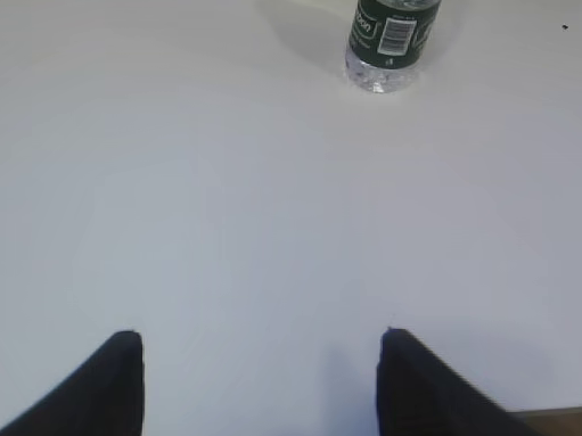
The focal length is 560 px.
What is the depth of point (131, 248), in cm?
37.2
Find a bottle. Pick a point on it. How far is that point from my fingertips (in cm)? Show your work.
Where the fingertips would meet: pixel (261, 370), depth ≈ 12.0 cm
Bottle: pixel (399, 2), depth ≈ 38.2 cm
Forward = object depth - fingertip depth = 38.2 - 12.0 = 26.2 cm
Right of the fingertips ≈ 9.8 cm
Down from the fingertips ≈ -18.1 cm
Straight-line distance = √(forward² + right² + down²) = √(26.2² + 9.8² + (-18.1)²) = 33.3 cm
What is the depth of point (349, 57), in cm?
44.9
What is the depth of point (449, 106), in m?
0.450
